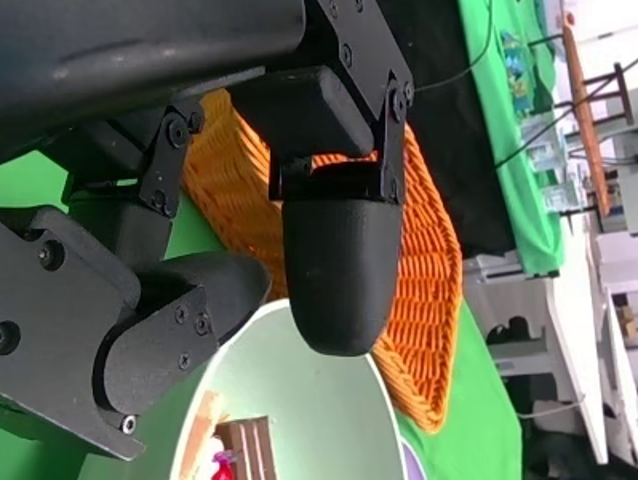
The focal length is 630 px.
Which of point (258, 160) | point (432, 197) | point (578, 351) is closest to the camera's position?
point (258, 160)

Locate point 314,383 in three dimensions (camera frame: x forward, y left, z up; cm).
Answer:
(34.9, 0.3, -7.9)

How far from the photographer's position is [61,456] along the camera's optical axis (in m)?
0.27

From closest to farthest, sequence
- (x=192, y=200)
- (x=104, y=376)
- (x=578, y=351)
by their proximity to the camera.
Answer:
(x=104, y=376) → (x=192, y=200) → (x=578, y=351)

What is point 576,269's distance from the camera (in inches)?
59.69

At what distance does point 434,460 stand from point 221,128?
452 mm

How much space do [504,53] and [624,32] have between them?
1.21m

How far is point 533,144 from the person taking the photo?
3.366ft

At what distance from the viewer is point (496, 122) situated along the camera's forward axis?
972 mm

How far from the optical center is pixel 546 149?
1.04 metres

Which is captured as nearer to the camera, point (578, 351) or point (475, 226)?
point (475, 226)

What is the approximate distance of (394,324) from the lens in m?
0.51

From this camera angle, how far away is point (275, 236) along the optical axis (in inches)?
14.00

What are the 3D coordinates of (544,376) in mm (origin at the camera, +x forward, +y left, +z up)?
(1767, -636, -385)

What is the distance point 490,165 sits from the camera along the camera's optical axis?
1020mm

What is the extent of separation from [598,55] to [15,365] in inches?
87.63

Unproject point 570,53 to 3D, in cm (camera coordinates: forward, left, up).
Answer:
(122.8, -50.1, 37.2)

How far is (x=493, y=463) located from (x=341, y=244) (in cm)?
77.6

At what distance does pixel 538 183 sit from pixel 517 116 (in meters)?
0.14

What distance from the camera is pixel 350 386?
0.35m

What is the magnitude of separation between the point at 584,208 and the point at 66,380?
3.801 feet

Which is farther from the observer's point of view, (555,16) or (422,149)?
(555,16)

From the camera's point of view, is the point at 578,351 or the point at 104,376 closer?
the point at 104,376
